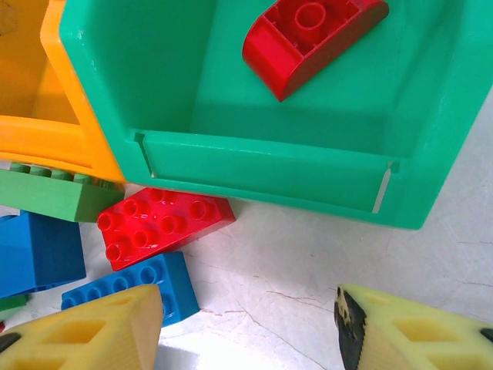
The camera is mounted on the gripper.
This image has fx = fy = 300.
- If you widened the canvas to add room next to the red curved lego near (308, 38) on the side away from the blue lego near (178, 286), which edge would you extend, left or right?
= right
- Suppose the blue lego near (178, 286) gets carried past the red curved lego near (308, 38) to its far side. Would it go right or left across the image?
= right
